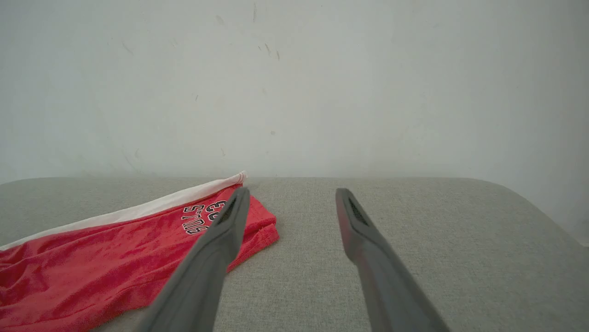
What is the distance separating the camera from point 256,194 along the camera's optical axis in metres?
0.357

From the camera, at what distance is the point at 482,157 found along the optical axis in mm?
464

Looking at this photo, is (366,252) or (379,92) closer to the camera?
(366,252)

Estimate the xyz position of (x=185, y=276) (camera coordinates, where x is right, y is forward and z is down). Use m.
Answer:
(-0.031, 0.064, 0.027)

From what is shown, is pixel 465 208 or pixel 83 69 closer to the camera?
pixel 465 208

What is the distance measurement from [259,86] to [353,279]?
380 mm

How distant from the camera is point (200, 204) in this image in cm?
31.2

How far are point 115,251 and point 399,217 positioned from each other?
0.336 metres

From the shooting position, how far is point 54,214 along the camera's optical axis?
12.84 inches

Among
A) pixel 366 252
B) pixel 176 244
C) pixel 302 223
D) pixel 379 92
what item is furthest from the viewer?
pixel 379 92

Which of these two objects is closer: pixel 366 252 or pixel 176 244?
pixel 366 252

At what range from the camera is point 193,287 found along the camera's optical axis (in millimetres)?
61

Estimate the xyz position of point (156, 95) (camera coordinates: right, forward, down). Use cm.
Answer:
(-29.2, 47.2, -18.4)

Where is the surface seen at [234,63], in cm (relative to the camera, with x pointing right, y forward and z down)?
(-11.2, 42.2, -22.4)

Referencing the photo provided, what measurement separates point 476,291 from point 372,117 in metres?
0.339

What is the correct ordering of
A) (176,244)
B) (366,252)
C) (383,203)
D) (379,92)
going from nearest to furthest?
(366,252) → (176,244) → (383,203) → (379,92)

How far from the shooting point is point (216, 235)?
0.259 ft

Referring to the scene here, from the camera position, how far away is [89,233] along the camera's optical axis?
0.813 ft

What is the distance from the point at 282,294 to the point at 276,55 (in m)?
0.391

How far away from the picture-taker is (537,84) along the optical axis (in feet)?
1.243

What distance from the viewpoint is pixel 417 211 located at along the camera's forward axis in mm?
302

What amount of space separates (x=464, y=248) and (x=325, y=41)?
1.224 feet

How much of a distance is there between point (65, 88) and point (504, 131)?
0.943 m
